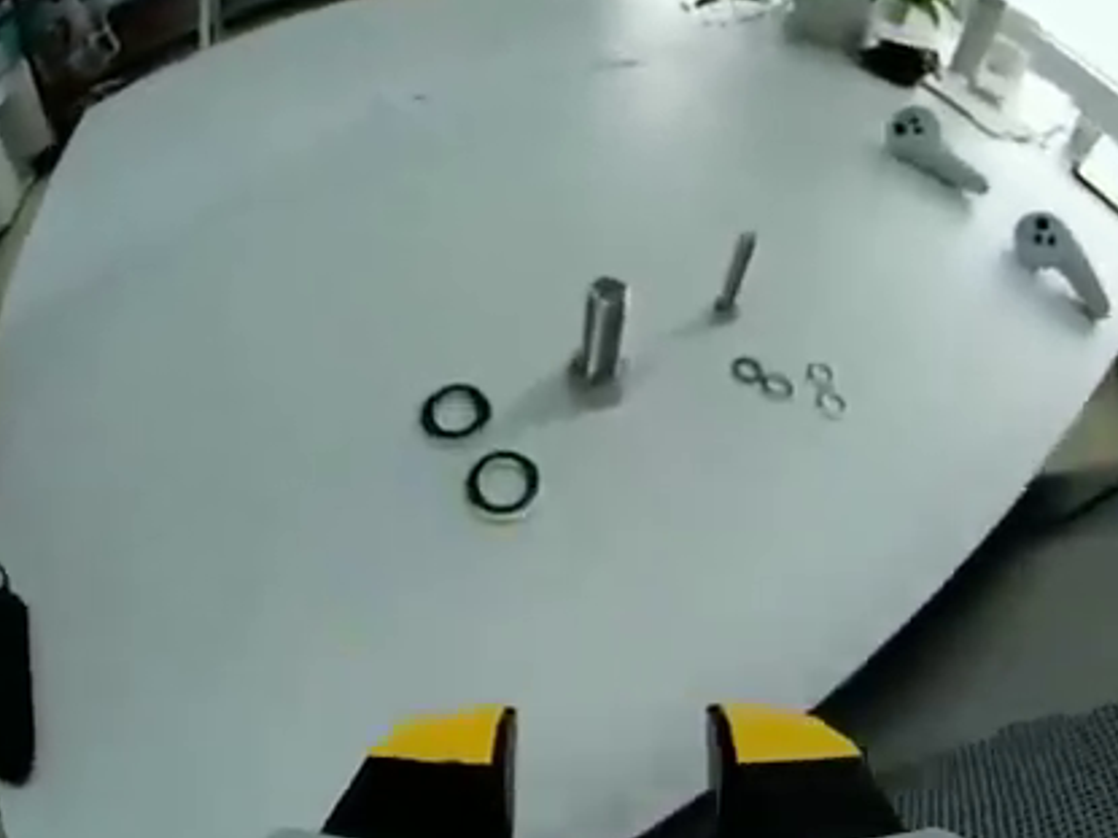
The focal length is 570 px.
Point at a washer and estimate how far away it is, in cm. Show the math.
Position in the image: (486, 505)
Endpoints: (467, 485), (540, 485)
Size in the image = 540 - 467 = 73 px
True size ≈ 3.5 cm
Distance from the camera = focal length × true size / size in the image = 570 × 3.5 / 73 = 27.3 cm
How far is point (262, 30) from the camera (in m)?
0.655
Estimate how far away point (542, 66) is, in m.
0.526
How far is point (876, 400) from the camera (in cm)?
31.6
